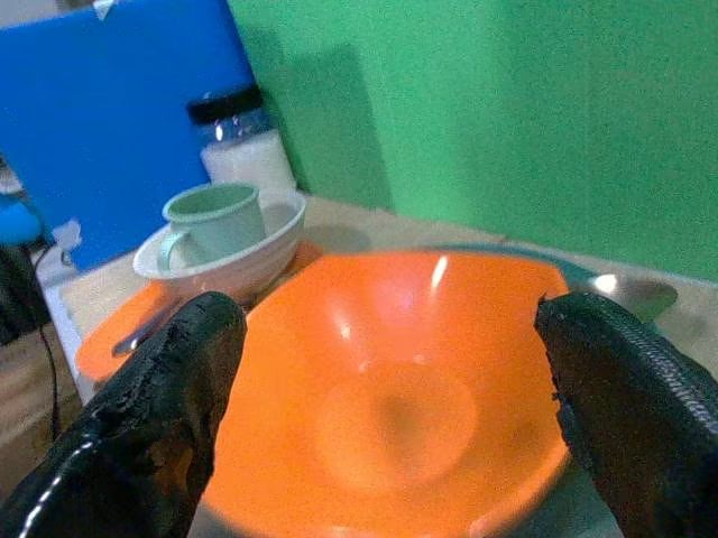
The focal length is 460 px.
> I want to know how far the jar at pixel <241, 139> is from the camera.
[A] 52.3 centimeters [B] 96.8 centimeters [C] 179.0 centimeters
[A]
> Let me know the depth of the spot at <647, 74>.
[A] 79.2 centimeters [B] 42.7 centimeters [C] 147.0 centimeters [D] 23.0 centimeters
[D]
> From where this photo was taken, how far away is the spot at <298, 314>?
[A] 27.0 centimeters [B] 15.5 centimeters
[A]
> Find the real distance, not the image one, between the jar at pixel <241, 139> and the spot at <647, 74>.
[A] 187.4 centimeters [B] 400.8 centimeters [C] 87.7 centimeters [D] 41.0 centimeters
[D]
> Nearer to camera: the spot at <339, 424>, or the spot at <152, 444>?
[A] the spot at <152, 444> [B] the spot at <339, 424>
[A]
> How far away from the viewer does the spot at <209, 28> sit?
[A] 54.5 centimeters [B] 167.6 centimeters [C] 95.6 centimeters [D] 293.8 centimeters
[A]
